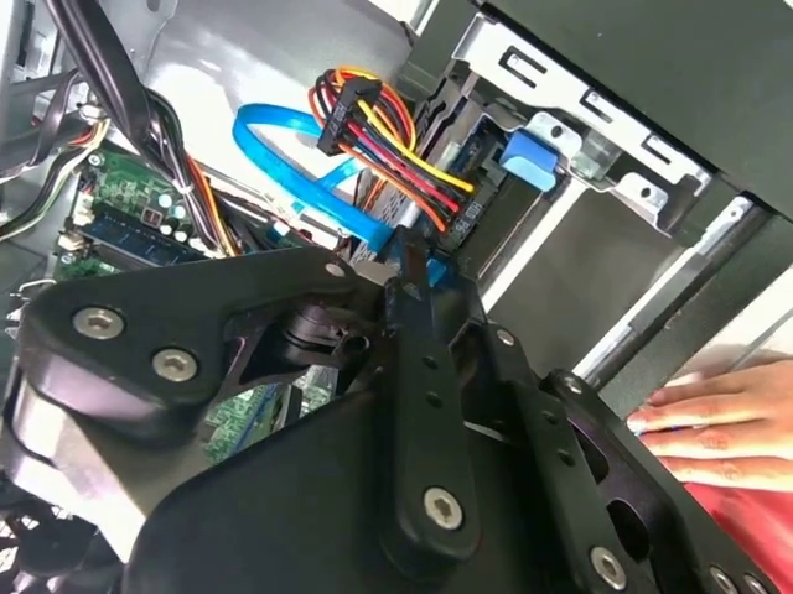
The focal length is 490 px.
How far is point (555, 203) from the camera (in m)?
0.155
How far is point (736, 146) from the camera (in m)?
0.130
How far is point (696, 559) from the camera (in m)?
0.078
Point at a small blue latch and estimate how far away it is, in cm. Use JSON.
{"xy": [527, 160], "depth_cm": 14.2}
